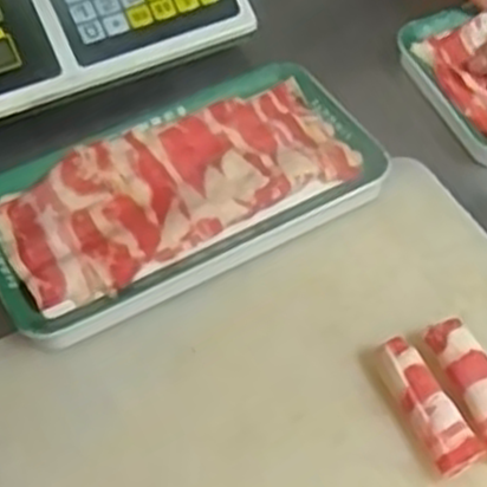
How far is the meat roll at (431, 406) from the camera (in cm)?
47.7
